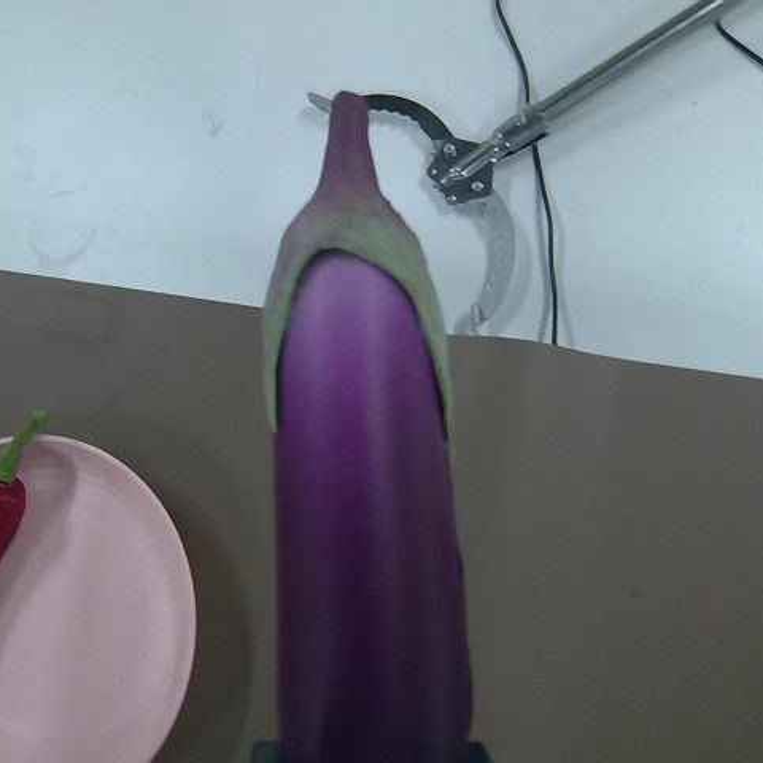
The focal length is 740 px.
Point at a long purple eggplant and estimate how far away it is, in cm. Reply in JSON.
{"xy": [374, 674], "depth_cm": 10.4}
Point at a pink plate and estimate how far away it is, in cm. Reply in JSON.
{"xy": [67, 663], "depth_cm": 40.5}
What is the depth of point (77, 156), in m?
0.616
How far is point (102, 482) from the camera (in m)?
0.409
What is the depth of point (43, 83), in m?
0.643
